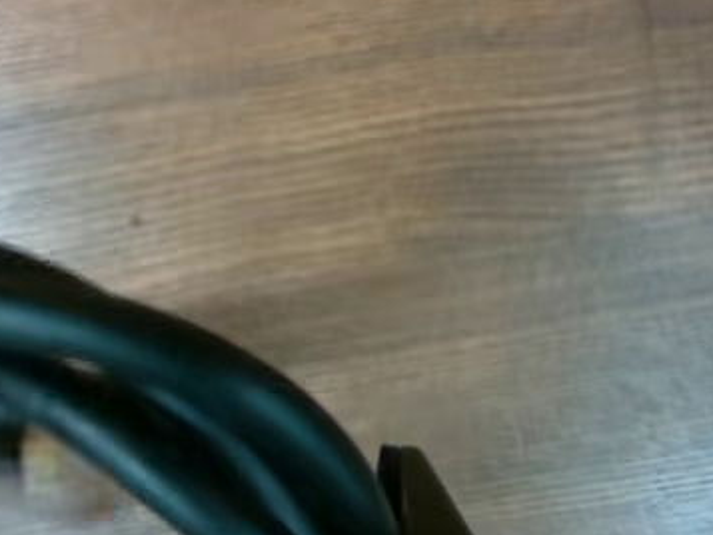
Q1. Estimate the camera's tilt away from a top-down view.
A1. About 8 deg

